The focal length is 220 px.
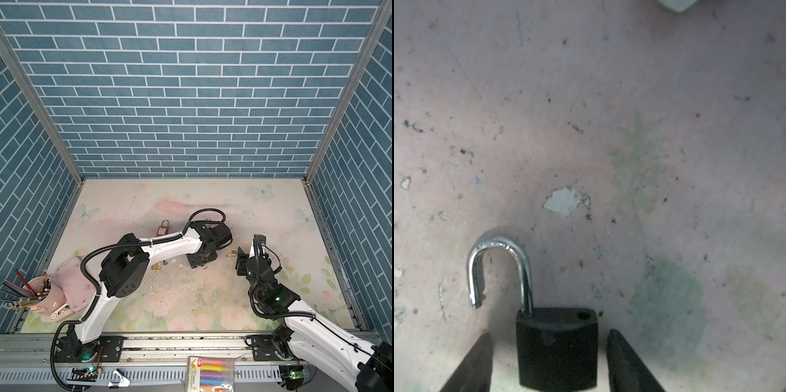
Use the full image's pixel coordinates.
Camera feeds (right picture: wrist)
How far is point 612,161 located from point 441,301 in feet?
0.29

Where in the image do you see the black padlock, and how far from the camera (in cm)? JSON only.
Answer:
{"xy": [556, 346], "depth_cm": 7.7}

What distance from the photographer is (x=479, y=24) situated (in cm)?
7.4

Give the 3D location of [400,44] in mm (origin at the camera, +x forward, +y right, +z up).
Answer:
(69, -66, 49)

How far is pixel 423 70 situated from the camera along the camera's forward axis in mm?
71

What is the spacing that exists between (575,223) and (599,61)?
0.181 feet

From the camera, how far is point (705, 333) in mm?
103

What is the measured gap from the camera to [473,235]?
8.0cm

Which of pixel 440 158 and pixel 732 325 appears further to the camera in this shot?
pixel 732 325

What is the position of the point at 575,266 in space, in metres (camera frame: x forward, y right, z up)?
(0.089, -0.007, -0.027)

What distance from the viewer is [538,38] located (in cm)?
7.8

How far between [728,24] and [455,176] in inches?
4.22

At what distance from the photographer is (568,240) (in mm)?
87

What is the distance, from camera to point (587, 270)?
0.09m

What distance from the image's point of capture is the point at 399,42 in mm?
69

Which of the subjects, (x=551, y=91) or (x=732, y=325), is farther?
(x=732, y=325)

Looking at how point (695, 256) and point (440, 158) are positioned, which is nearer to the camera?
point (440, 158)

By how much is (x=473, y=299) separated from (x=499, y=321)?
0.048 feet
